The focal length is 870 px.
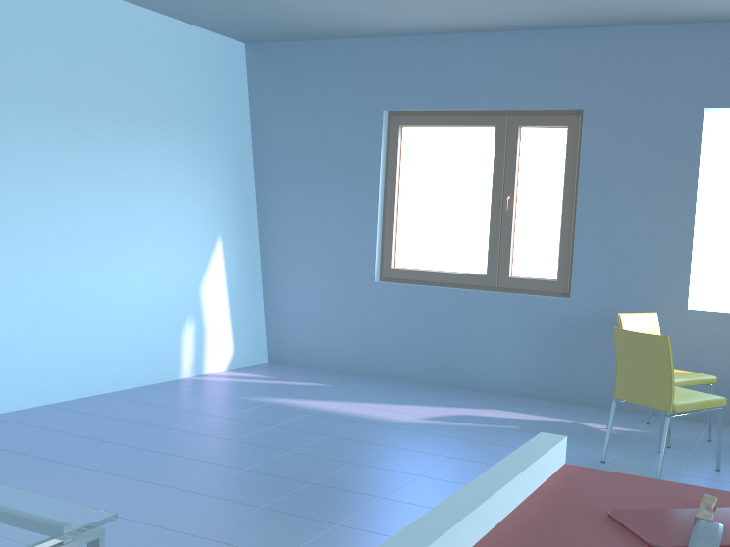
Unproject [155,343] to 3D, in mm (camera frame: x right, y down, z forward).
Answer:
(-1393, 469, 5845)

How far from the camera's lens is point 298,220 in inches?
266

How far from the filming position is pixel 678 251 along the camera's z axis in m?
5.47

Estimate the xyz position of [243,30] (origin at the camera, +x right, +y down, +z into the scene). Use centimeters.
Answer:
(-88, -178, 646)

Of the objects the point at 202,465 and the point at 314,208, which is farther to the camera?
the point at 314,208

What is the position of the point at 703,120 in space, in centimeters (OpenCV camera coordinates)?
(213, -96, 541)

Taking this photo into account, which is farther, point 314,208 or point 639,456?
point 314,208

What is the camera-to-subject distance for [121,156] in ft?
18.5

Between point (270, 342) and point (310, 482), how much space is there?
3151mm

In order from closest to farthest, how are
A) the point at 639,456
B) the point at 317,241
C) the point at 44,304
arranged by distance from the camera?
the point at 639,456
the point at 44,304
the point at 317,241

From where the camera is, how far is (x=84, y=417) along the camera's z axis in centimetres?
486

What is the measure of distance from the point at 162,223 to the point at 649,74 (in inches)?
131

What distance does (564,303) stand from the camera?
5.82 metres

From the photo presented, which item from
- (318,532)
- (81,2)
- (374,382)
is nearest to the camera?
(318,532)

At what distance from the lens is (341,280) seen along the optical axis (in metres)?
6.60

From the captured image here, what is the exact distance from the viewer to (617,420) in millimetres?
5391

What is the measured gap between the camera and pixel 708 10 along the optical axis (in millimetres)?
5067

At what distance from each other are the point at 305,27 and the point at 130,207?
180 centimetres

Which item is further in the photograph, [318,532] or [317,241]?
[317,241]

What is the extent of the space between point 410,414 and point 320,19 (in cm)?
271

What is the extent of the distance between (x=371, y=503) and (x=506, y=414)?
2.03 m

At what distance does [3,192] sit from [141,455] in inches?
67.6

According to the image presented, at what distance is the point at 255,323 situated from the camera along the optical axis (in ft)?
22.4
